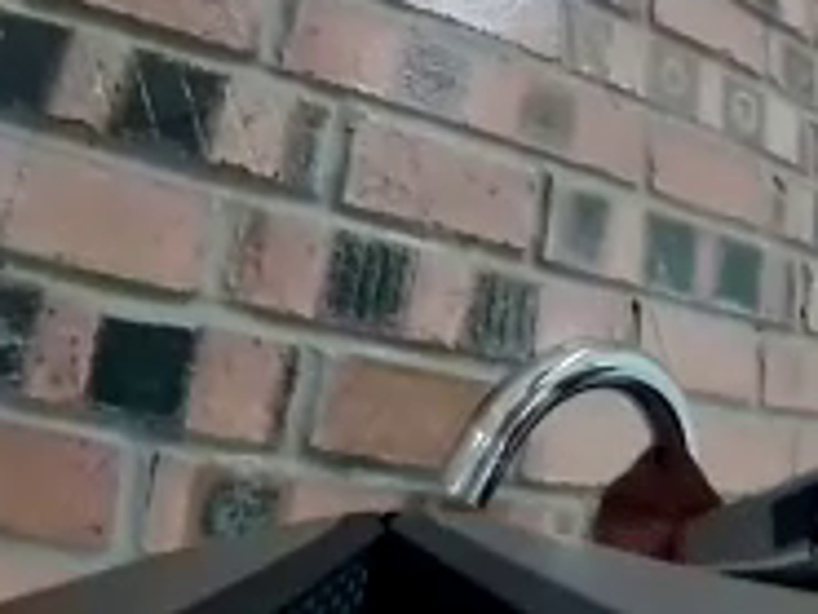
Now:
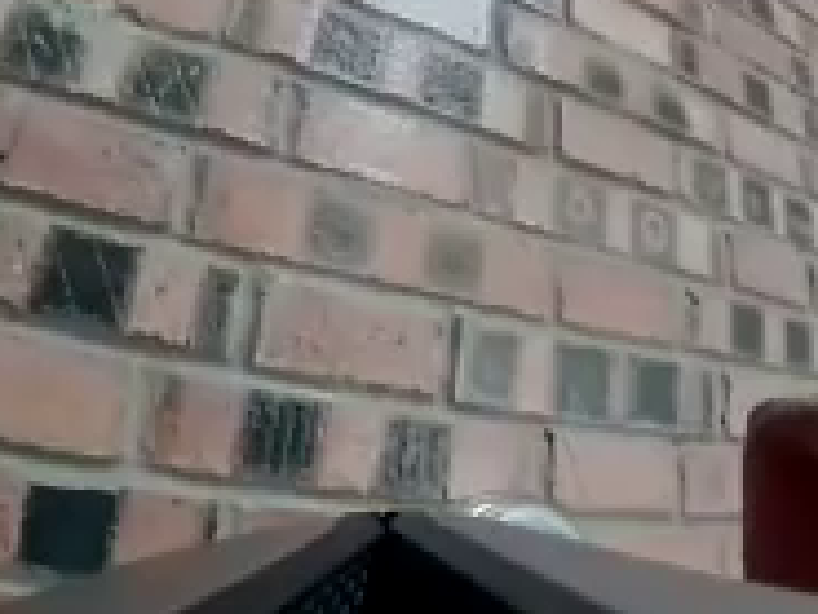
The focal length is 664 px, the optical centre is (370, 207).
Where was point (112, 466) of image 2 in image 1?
[191, 300]
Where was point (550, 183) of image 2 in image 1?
[644, 48]
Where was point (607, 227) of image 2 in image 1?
[700, 100]
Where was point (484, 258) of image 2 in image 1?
[577, 116]
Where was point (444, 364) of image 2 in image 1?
[534, 220]
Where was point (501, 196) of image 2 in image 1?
[595, 56]
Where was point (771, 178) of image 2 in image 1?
out of view
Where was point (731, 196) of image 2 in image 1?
out of view
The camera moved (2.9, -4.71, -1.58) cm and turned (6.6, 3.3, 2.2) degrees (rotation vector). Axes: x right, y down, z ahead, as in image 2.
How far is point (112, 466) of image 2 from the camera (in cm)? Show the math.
Same point in image 1: (191, 300)
Lens distortion: too large to triangulate
Estimated depth ≈ 30.5 cm
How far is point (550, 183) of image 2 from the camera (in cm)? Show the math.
Same point in image 1: (644, 48)
Lens distortion: too large to triangulate
Estimated depth ≈ 46.0 cm
